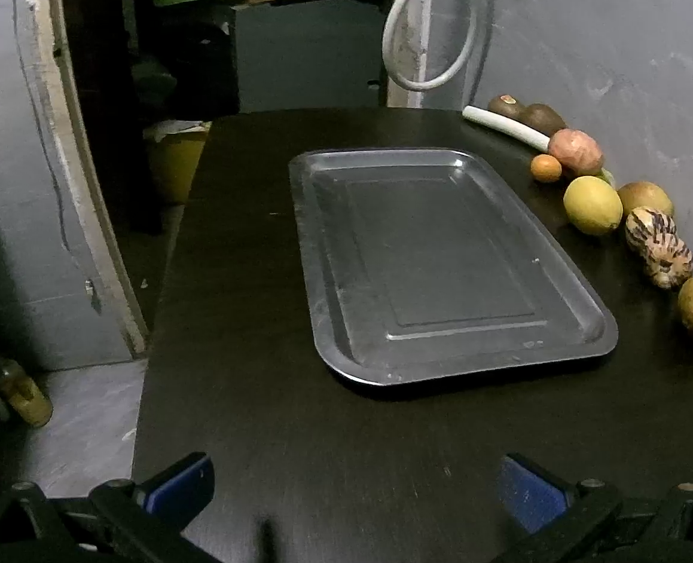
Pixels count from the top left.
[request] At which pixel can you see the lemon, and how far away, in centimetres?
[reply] <592, 204>, 34.9cm
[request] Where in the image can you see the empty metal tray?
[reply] <448, 258>
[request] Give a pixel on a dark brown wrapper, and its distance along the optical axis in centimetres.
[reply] No dark brown wrapper in view, so I can't say.
